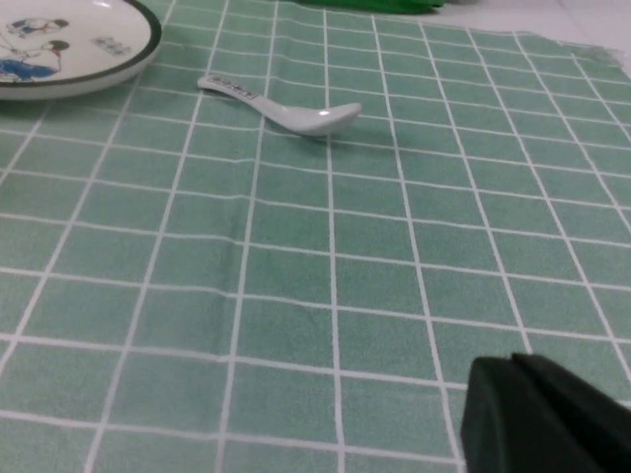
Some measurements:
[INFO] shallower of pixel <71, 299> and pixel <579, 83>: pixel <71, 299>
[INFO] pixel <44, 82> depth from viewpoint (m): 0.381
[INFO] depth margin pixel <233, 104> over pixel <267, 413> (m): 0.189
